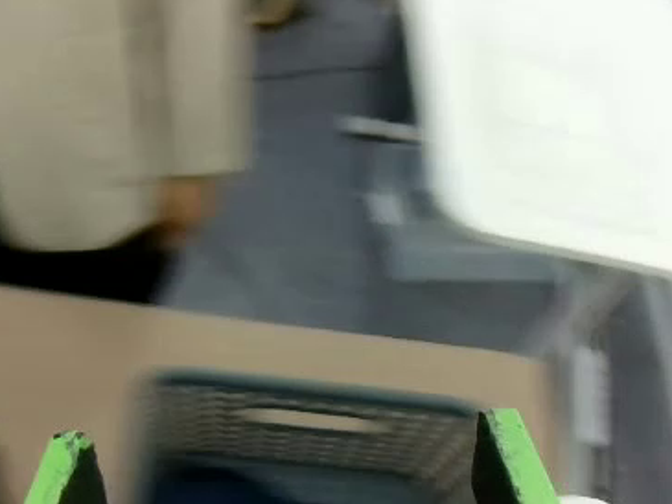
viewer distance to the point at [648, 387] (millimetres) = 1705
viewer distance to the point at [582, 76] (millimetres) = 929
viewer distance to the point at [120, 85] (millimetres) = 604
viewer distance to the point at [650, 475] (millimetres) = 1542
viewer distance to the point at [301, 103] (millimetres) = 2129
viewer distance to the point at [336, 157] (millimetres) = 2007
